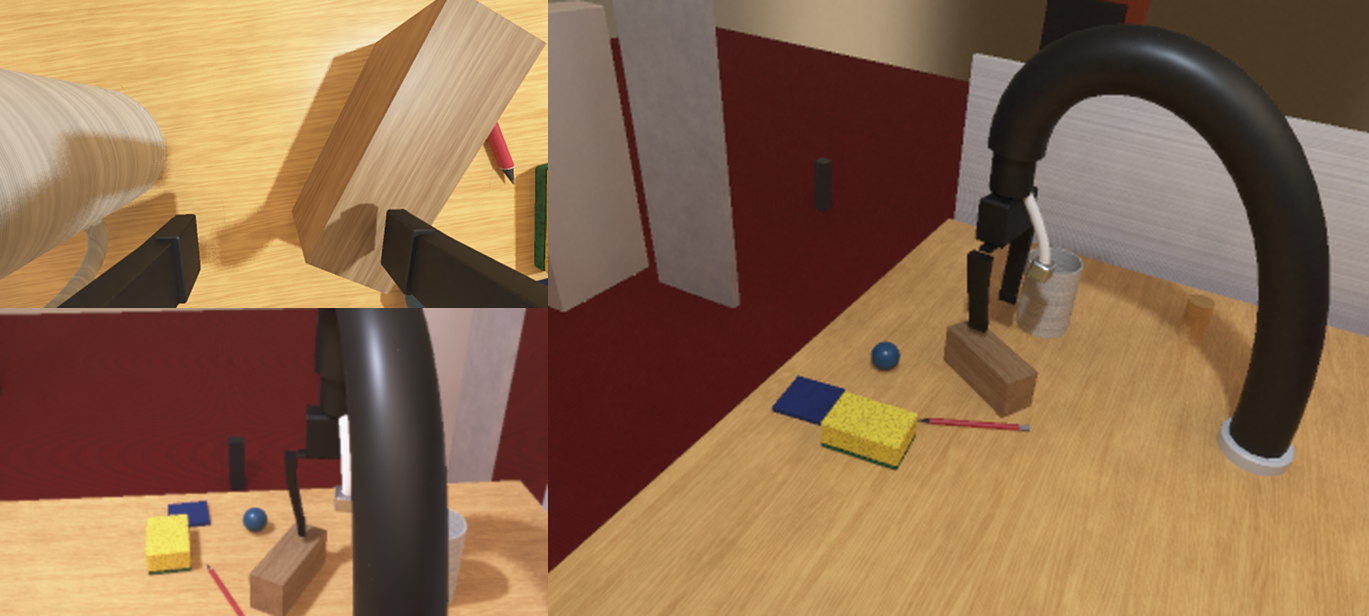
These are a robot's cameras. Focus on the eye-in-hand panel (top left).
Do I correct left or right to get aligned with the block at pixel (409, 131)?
Right
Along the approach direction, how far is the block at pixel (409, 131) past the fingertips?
0.012 metres
